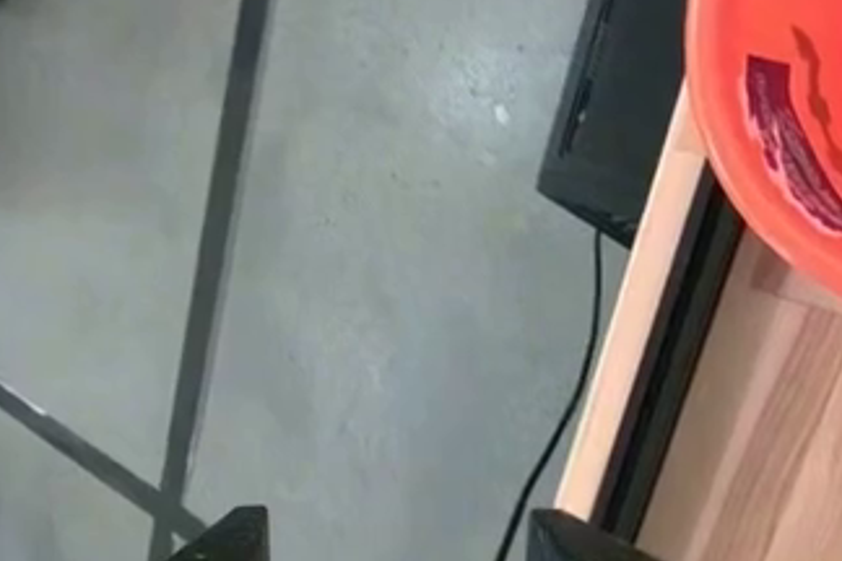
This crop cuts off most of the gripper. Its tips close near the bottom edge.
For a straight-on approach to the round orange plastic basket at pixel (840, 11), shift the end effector 161mm to the right and 82mm up.
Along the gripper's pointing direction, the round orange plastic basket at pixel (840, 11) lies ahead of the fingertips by 209mm.
